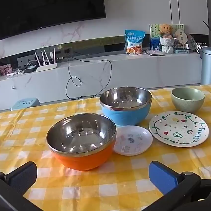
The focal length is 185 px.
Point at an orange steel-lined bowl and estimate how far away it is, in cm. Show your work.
Position in the image: (80, 141)
Endpoints: (54, 155), (115, 126)
Size in the image = √((115 − 54)² + (155 − 126)²) = 68 px
Physical size ≈ 11.9 cm
Distance from the camera = focal length × physical size ÷ size in the image = 185 × 11.9 ÷ 68 = 32.4 cm
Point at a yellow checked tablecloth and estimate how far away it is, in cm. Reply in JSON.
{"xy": [82, 191], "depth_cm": 29.1}
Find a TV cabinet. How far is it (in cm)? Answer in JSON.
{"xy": [92, 78], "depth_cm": 156.7}
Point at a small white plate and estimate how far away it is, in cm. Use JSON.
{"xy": [132, 140], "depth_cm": 38.6}
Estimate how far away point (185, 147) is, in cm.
34.2
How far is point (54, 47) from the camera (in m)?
1.650
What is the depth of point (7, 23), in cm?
142.2
